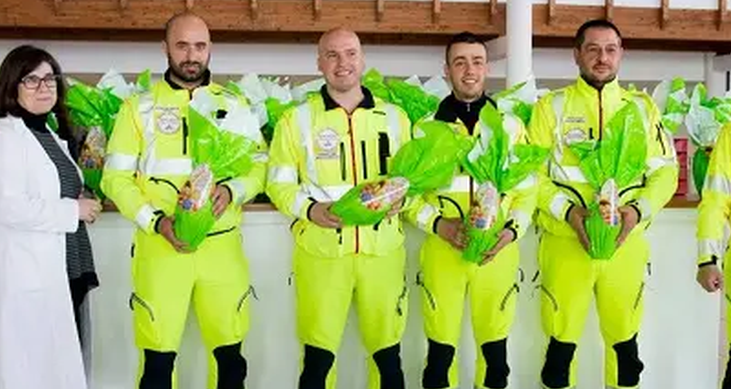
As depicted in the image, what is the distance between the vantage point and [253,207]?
4.12 meters

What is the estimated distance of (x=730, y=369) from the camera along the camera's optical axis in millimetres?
3806

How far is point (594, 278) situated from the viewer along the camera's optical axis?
12.6 ft

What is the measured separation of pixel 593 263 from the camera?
3798 mm

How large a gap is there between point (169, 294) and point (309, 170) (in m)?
0.71

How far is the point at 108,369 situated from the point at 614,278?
87.5 inches

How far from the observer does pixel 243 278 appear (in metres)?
3.65

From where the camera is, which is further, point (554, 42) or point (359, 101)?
point (554, 42)

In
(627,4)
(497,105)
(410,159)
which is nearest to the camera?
(410,159)

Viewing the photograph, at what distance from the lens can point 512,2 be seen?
1299 centimetres

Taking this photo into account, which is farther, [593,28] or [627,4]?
[627,4]

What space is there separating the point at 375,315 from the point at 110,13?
35.9 ft

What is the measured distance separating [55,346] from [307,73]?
40.8ft

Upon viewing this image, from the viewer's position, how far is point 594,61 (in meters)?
3.78

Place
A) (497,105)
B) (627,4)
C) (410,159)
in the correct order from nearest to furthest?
(410,159), (497,105), (627,4)

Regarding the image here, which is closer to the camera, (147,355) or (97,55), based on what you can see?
(147,355)

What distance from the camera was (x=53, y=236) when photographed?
3361 millimetres

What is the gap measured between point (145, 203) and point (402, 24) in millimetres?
10818

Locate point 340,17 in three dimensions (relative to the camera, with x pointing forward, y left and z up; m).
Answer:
(13.83, 0.37, 2.67)

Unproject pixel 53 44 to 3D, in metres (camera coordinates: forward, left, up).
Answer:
(14.93, 4.99, 2.41)

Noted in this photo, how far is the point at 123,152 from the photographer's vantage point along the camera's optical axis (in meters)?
3.58

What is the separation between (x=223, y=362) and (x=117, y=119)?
3.41ft

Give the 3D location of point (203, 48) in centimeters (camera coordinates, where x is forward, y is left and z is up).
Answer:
(361, 63, 57)
